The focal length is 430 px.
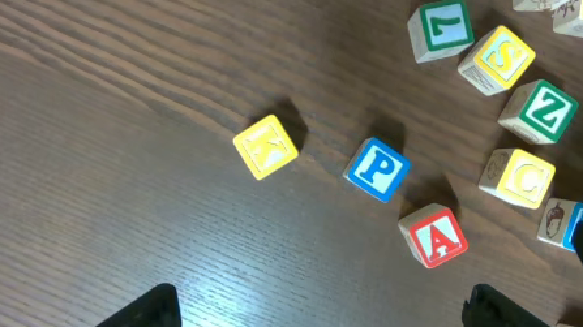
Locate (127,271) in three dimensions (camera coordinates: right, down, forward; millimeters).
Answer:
(-111, 73, 294)

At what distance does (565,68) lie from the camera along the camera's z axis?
28.3 centimetres

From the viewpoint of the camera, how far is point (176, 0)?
292 millimetres

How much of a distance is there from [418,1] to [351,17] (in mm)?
48

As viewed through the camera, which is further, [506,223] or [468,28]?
[506,223]

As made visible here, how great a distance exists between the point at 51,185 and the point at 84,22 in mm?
113

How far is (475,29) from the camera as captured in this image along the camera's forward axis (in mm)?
285

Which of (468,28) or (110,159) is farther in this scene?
(110,159)

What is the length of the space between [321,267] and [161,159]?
13.1 centimetres

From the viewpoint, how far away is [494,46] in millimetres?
254

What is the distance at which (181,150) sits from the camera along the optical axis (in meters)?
0.292

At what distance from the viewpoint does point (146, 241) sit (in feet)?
0.963

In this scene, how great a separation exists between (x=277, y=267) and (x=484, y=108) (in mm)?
180

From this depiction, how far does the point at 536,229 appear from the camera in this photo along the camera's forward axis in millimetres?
284

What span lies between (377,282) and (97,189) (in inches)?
7.90

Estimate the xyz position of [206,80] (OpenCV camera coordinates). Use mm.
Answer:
(-57, -57, 291)

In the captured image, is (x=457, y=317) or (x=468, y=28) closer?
(x=468, y=28)

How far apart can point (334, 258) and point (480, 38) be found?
18.3 cm

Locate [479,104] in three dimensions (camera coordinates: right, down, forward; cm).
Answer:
(13.0, -4.1, 28.5)

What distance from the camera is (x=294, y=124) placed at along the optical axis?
11.39 inches

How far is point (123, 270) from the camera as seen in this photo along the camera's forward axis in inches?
11.59
